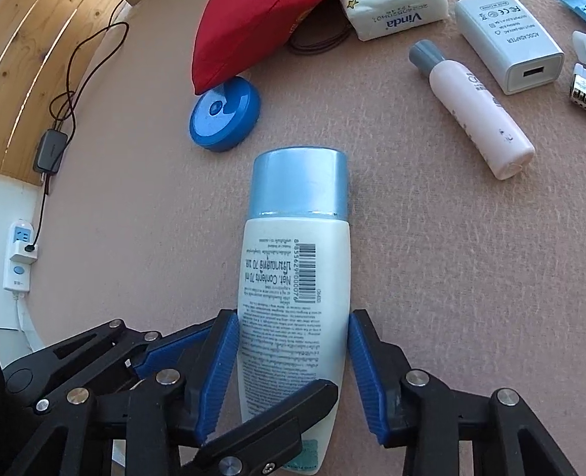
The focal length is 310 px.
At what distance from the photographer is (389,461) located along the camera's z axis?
0.105 metres

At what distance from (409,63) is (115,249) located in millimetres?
249

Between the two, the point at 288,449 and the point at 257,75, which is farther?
the point at 257,75

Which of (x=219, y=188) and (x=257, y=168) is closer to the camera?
(x=257, y=168)

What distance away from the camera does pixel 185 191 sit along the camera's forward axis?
0.639 feet

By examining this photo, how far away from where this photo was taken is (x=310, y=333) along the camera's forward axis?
0.362 feet

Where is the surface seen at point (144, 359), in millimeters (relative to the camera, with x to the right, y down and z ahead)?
(-63, 52, 116)

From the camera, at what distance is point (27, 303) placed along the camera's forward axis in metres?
0.393

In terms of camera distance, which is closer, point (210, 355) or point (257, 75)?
point (210, 355)

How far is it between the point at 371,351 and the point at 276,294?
0.136 ft

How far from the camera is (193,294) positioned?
176 mm

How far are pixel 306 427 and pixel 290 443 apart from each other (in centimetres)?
1.5

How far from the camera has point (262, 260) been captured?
0.119m

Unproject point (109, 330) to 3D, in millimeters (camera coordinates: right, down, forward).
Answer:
(-91, 46, 132)

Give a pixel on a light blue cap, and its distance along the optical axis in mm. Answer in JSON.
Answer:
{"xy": [299, 183], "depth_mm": 119}

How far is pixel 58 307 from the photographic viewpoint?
297 millimetres

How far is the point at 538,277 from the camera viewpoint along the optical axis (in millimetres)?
91

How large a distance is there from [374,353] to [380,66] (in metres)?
0.135
